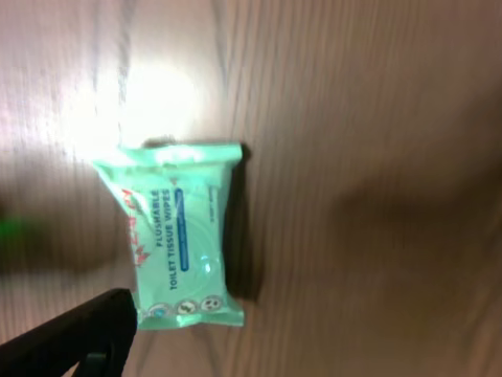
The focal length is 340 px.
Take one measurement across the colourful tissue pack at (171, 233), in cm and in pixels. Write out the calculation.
True size ≈ 11.7 cm
Endpoints: (167, 147), (176, 327)
Apparent size = √((176 - 167)² + (327 - 147)²) = 180 px
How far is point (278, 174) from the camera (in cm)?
23.2
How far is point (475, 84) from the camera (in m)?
0.215
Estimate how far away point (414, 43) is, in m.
0.210
